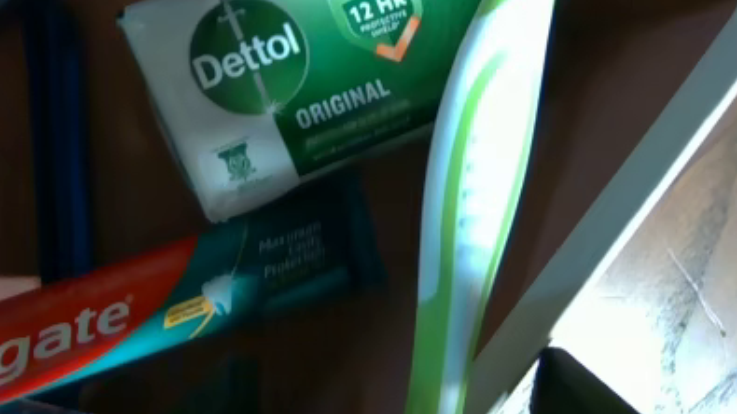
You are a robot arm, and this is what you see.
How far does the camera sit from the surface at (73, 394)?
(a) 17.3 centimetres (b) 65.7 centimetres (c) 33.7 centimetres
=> a
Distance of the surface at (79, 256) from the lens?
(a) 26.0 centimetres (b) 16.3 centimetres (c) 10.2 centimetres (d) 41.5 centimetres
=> b
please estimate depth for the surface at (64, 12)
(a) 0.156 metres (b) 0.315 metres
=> a
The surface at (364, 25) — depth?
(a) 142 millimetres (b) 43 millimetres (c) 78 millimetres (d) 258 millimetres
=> a
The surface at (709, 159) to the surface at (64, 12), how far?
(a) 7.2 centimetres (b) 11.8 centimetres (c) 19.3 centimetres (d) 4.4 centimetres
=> c
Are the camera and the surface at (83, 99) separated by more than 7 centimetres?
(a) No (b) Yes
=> b
